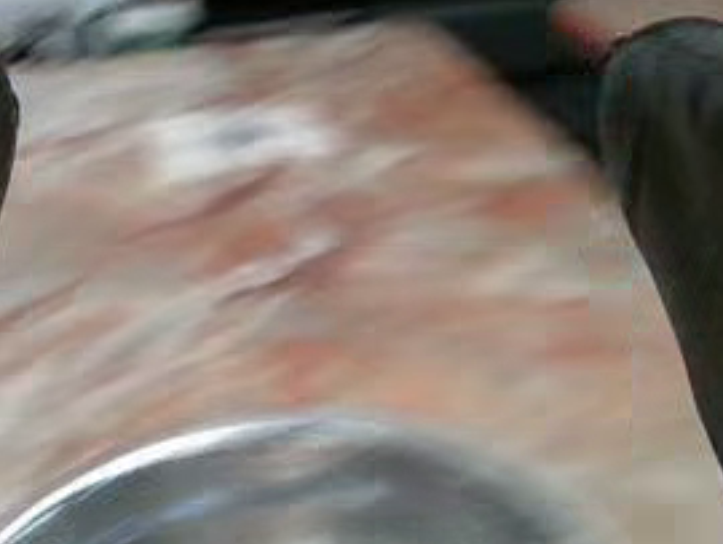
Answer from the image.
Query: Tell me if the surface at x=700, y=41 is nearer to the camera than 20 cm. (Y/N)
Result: Y
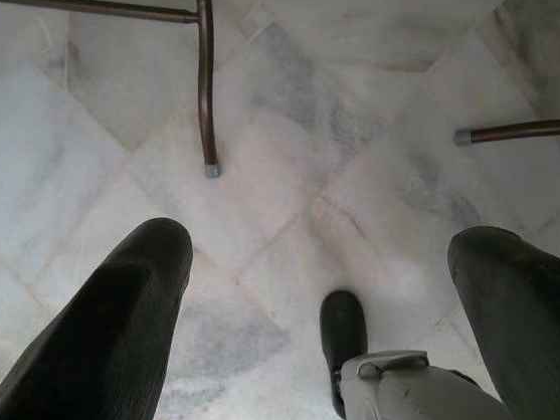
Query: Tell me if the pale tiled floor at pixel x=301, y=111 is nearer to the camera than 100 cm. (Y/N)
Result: Y
